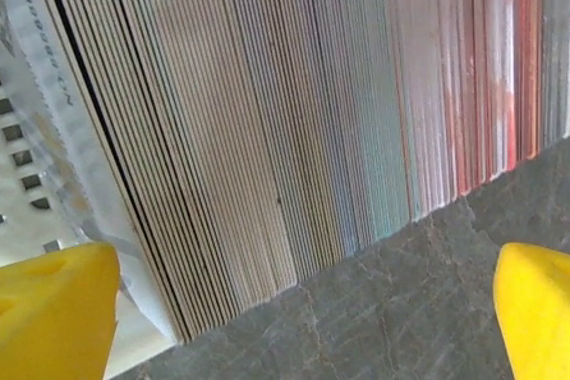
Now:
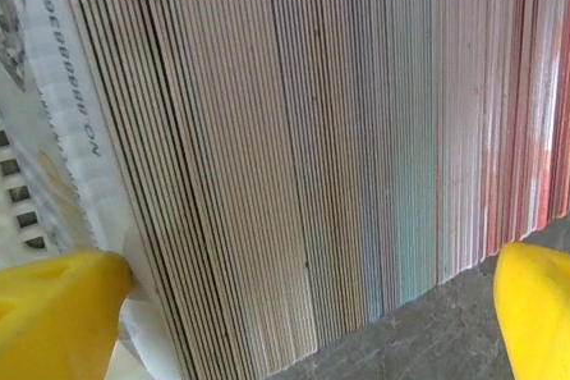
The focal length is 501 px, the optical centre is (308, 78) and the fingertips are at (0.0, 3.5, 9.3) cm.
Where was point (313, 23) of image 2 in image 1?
out of view
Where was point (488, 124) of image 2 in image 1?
[447, 67]
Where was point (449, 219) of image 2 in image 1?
[416, 159]
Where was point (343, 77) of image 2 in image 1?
[297, 22]
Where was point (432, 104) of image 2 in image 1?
[389, 47]
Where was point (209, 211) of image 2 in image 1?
[179, 149]
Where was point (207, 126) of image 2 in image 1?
[171, 70]
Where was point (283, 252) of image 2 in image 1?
[254, 190]
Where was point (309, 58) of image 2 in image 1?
[263, 6]
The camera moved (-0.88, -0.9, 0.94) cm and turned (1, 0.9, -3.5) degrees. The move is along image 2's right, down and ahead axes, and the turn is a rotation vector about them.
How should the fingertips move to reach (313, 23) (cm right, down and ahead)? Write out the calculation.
Match in image 1: out of view, so can't triangulate
Depth ≈ 8.2 cm
Right of the camera = (x - centre x) × depth / focal length = (313 - 308) × 8.2 / 501 = 0.1 cm
Down from the camera = (y - centre y) × depth / focal length = (23 - 78) × 8.2 / 501 = -0.9 cm
From the fingertips = (right, down, depth) - fingertips = (0.1, -0.9, 8.2) - (0.0, 3.5, 9.3) = (0.1, -4.4, -1.1) cm
Between the fingers? no
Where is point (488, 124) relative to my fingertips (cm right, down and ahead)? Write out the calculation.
Match in image 1: (447, 67)
Lens distortion: small
Without the rotation = (447, 67) rotated by (-1, -0.9, 3.5) degrees = (439, 84)
Shift in x = 439 - 488 = -49 px
Pixels from centre = 439 - 308 = 131 px
Depth = (focal length × move right - pixels from centre × move ahead) / shift = (501 × (-0.88) - 131 × 0.94) / (-49) = (-440.88 - 123.14) / (-49) = -564.02 / (-49) = 11.5 cm
Right of the camera = (x - centre x) × depth / focal length = (488 - 308) × 11.5 / 501 = 4.1 cm
Down from the camera = (y - centre y) × depth / focal length = (124 - 78) × 11.5 / 501 = 1.1 cm
From the fingertips = (right, down, depth) - fingertips = (4.1, 1.1, 11.5) - (0.0, 3.5, 9.3) = (4.1, -2.4, 2.2) cm
Between the fingers? no
